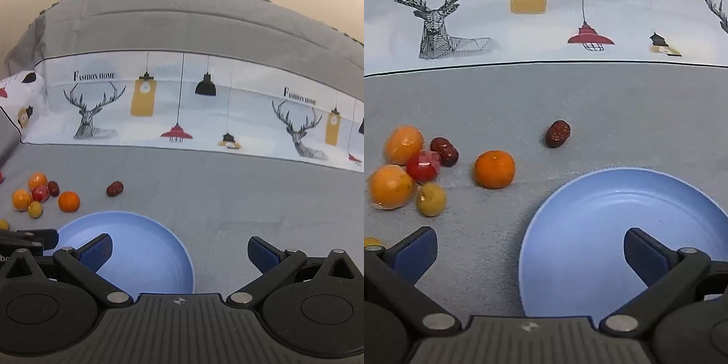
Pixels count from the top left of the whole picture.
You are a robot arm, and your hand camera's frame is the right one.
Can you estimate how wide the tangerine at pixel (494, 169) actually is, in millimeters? Roughly 40mm.
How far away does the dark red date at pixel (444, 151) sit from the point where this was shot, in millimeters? I'd estimate 298mm.
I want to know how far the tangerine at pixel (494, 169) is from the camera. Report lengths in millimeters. 280mm.
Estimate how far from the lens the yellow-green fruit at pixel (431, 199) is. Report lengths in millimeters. I'd estimate 255mm.
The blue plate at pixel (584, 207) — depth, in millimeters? 271mm, roughly.
